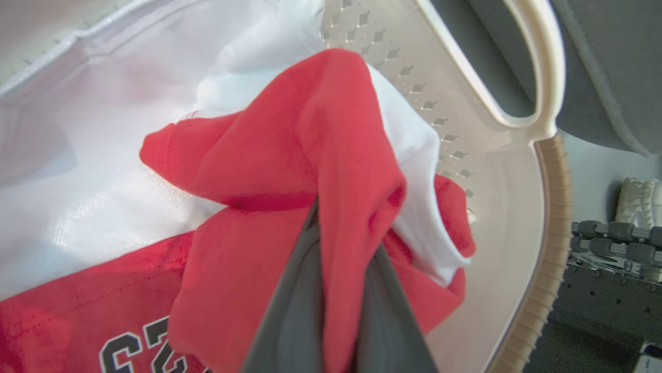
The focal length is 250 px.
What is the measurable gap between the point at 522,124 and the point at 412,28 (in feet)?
0.24

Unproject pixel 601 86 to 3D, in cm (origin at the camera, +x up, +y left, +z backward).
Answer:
(7.9, -23.6, -20.9)

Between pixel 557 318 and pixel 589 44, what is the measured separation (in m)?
0.30

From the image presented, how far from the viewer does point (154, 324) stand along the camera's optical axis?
12.4 cm

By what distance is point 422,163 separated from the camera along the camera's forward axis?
10.0 cm

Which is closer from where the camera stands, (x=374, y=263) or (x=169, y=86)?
(x=374, y=263)

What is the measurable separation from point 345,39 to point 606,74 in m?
0.23

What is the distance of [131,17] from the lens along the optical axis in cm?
9.9

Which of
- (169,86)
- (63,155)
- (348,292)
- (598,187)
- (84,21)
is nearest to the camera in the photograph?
(348,292)

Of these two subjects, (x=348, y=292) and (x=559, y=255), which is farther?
(x=559, y=255)

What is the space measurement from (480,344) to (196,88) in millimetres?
206

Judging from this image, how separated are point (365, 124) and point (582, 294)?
0.39 m

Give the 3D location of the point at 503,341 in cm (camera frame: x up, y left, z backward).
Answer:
(-7.6, -7.9, -11.3)

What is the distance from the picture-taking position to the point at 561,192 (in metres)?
0.12

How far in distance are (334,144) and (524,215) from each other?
0.396 ft

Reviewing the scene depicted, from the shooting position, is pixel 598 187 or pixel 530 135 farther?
pixel 598 187

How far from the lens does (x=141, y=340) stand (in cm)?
11.7

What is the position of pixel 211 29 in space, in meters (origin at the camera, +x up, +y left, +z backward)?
(0.077, 0.063, -0.130)

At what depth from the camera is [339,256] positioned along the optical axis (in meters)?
0.07

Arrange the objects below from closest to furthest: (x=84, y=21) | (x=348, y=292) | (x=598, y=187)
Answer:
(x=348, y=292)
(x=84, y=21)
(x=598, y=187)

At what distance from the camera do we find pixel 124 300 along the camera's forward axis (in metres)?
0.12

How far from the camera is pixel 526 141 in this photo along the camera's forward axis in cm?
12.4

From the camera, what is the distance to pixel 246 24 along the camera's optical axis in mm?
137
